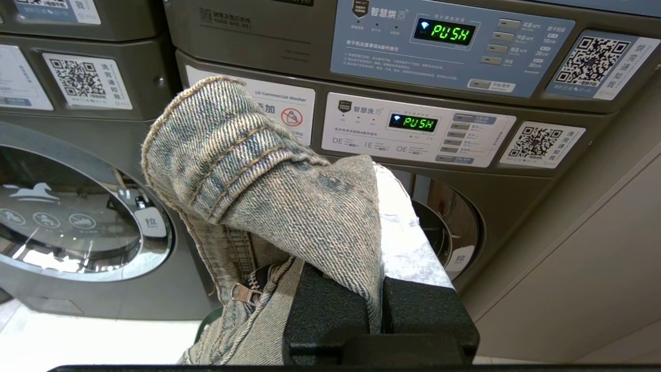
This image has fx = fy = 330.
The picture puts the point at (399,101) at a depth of 48 cm.
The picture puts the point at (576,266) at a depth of 78 cm.
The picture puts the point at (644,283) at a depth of 78 cm.
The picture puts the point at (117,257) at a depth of 89 cm.
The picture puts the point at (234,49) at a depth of 45 cm.
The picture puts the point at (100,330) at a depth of 115 cm.
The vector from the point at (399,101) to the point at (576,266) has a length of 63 cm.
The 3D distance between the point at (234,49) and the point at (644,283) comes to 100 cm.
